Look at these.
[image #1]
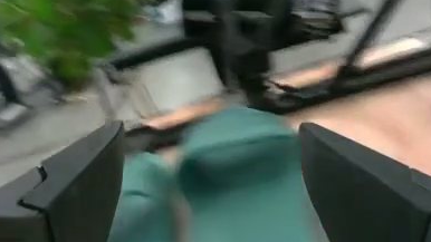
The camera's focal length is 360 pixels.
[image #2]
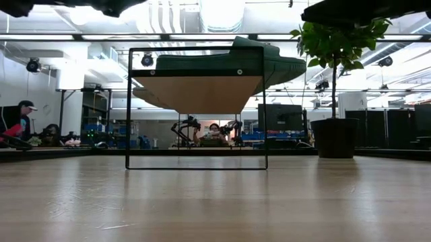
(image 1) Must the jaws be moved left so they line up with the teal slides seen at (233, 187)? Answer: no
